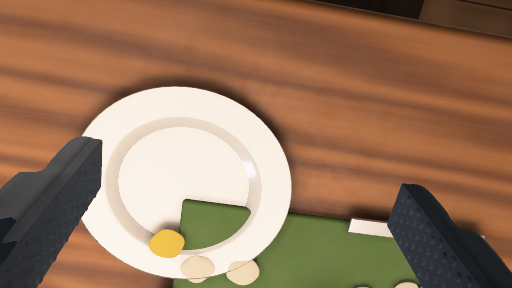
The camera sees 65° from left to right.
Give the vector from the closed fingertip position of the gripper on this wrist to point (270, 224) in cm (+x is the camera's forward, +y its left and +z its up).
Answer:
(35.1, -1.9, -8.5)

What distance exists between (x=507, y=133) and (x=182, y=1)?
406mm

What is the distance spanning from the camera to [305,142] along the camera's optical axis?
0.479 metres

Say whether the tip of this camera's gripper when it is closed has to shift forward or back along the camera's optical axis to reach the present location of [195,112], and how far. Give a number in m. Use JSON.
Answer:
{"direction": "forward", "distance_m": 0.291}

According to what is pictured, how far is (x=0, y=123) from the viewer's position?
457mm

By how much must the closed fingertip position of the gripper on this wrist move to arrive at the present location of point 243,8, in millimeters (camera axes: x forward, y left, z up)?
(266, 12, 156)

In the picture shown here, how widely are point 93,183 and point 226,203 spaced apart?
0.370 metres

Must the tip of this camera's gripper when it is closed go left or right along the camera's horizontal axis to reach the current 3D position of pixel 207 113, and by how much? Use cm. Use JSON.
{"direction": "left", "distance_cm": 5.3}

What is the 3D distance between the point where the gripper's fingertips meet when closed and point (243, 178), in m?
0.339

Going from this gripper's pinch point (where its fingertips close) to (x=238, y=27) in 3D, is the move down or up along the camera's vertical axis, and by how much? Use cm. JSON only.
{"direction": "up", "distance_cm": 13.8}

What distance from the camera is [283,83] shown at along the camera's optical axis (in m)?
0.450

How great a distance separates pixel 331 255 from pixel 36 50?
426mm

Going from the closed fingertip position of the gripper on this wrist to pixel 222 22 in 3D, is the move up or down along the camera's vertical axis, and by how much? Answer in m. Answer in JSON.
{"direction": "up", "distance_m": 0.143}

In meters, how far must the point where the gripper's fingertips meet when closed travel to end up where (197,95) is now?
0.297

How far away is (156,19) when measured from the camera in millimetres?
419

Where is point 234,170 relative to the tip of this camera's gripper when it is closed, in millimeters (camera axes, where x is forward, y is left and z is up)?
(333, 25, -17)

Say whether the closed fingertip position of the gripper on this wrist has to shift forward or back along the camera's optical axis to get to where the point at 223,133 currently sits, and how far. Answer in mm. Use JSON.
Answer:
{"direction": "forward", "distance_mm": 306}

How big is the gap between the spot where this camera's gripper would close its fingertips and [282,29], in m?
0.309

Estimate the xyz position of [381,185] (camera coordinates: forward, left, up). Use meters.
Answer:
(0.506, -0.158, -0.052)

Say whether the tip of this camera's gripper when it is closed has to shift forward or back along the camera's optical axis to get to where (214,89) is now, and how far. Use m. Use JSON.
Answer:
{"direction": "forward", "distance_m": 0.298}
